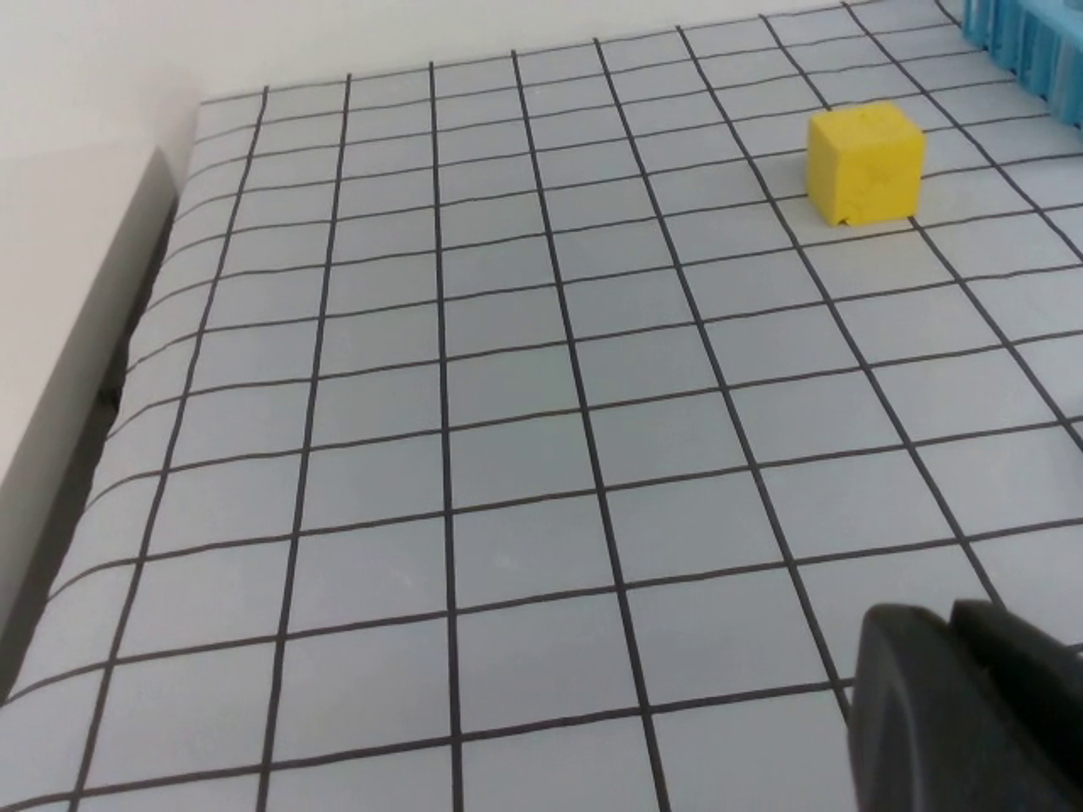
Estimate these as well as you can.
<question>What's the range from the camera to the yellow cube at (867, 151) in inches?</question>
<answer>17.0 inches</answer>
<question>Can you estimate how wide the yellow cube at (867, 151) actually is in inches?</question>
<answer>1.9 inches</answer>
